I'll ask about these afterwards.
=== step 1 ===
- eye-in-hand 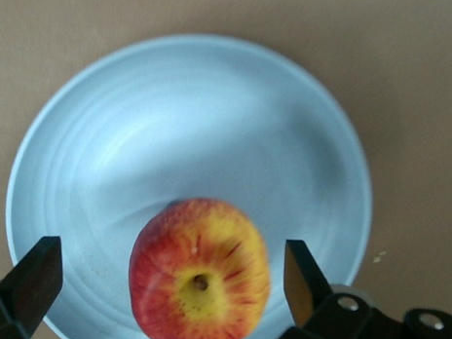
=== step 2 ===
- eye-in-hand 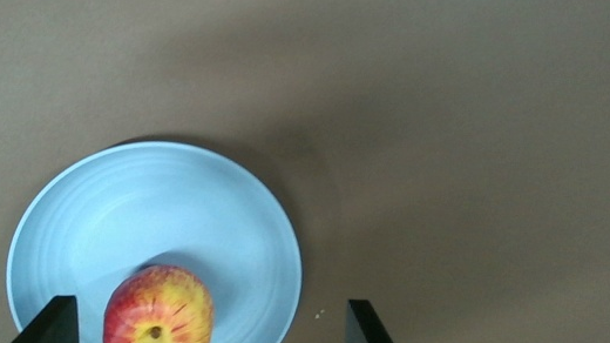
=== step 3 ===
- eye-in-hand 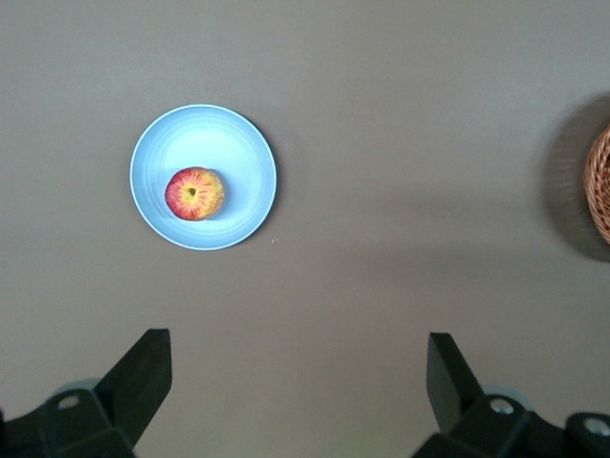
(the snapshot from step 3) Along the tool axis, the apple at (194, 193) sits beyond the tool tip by 15.5 in.
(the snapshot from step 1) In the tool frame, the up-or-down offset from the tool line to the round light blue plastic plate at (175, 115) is 2.3 in up.
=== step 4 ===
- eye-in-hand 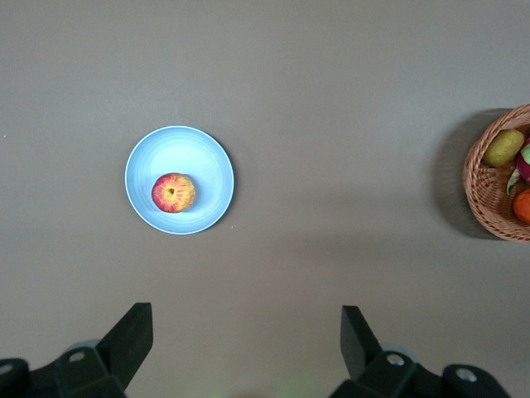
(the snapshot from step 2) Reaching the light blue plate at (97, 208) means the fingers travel 3.5 in to the left, 0.4 in up and 6.0 in forward.
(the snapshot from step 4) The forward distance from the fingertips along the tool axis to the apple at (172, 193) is 15.4 in.
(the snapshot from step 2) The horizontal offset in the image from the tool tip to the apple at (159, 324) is 1.6 in to the left.
